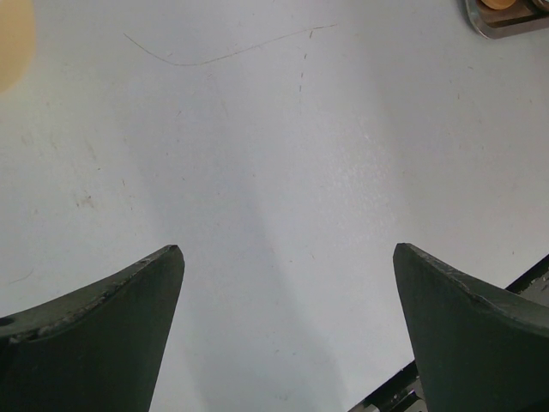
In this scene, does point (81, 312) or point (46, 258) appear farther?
point (46, 258)

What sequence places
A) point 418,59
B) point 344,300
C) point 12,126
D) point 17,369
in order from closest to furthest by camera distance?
point 17,369 → point 12,126 → point 344,300 → point 418,59

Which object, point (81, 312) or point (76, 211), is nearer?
point (81, 312)

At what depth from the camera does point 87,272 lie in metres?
0.229

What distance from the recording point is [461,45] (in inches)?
14.51

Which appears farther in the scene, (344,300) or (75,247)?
(344,300)

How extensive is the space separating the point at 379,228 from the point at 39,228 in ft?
0.828

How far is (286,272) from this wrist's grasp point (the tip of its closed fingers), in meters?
0.140

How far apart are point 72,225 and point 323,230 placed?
0.178 metres

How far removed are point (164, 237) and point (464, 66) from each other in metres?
0.338

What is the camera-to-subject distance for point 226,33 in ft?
0.872

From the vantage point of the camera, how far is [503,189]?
15.61 inches

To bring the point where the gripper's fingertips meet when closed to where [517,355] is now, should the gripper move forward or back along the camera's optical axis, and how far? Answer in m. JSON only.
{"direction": "back", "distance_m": 0.083}

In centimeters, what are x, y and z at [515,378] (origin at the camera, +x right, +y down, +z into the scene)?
(4.6, 3.3, 6.7)

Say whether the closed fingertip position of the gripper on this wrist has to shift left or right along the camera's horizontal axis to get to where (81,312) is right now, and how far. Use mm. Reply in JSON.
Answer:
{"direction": "left", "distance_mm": 48}

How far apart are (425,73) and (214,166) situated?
22.9 centimetres

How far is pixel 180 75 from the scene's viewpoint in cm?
25.2

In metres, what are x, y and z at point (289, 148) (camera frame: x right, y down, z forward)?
(0.012, -0.045, 0.286)

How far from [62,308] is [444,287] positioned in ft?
0.314

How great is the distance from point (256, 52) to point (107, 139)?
0.123m

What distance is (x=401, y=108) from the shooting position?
1.098 feet

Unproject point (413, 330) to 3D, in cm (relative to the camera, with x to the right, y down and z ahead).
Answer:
(4.8, 4.3, 12.5)

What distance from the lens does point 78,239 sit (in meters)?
0.227

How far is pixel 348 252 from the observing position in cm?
31.0

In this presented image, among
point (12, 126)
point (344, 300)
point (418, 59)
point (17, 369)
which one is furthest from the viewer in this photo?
point (418, 59)

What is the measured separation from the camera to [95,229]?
0.231m

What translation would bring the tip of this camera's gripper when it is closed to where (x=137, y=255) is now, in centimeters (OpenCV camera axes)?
(-9.3, 1.3, 9.2)
